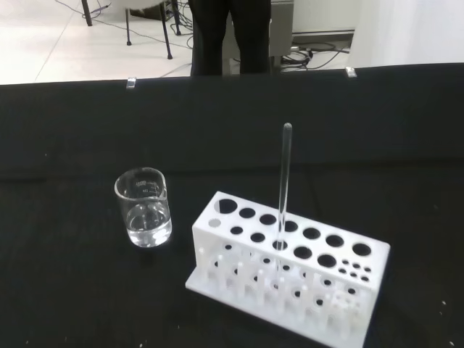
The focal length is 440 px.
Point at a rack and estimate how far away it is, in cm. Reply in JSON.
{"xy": [274, 296], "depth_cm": 55.4}
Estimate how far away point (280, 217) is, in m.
0.504
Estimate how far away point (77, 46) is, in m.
2.845
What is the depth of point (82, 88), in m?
0.991
